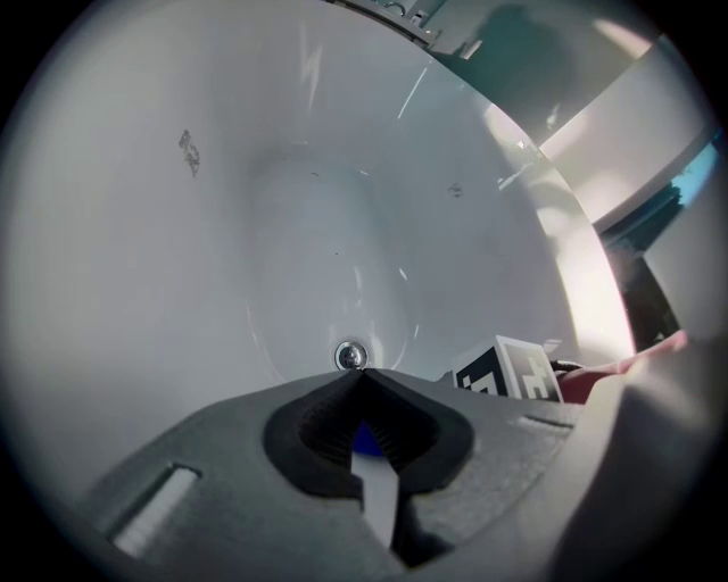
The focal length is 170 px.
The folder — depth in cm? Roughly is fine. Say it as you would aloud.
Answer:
not visible
How distant is point (x=281, y=319) from point (x=458, y=284) in cm? Roughly is fine. Say it as you would aloud.
Answer:
thirty-seven centimetres
What distance separates point (x=313, y=133) from the camera in cm? Roughly is fine. Say it as you would aloud.
Answer:
forty-six centimetres
Please report the distance between the lens and the drain. Give it in cm. Roughly is fine. Say it as you would aloud.
Answer:
thirty-three centimetres
